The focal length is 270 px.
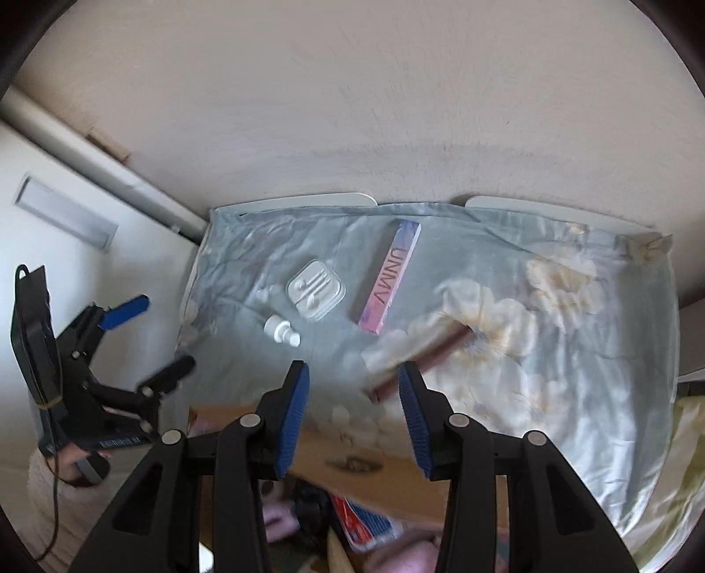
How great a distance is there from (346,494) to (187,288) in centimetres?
38.4

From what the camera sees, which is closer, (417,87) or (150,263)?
(417,87)

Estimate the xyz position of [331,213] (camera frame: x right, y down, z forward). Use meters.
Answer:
(-0.026, -0.105, 0.330)

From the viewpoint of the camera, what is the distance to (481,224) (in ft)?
0.853

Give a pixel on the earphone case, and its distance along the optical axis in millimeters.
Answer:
(315, 293), 307 millimeters

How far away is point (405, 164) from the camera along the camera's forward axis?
9.14 inches

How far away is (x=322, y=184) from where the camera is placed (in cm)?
28.4

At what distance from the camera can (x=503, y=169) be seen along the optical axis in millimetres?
202

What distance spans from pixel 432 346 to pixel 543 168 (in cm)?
20.2

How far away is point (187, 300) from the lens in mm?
384

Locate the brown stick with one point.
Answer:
[423,362]

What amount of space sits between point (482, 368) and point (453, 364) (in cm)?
2.9

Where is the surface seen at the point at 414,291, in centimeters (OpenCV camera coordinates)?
(6.2, -0.6, 26.9)

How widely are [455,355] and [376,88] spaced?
0.236m

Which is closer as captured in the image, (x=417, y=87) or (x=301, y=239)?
(x=417, y=87)

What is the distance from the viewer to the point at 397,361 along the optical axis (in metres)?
0.254

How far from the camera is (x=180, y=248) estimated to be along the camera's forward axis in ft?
1.211

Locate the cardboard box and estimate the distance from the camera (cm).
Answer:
(395,463), 20.8 cm

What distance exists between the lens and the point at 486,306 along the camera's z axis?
240 millimetres
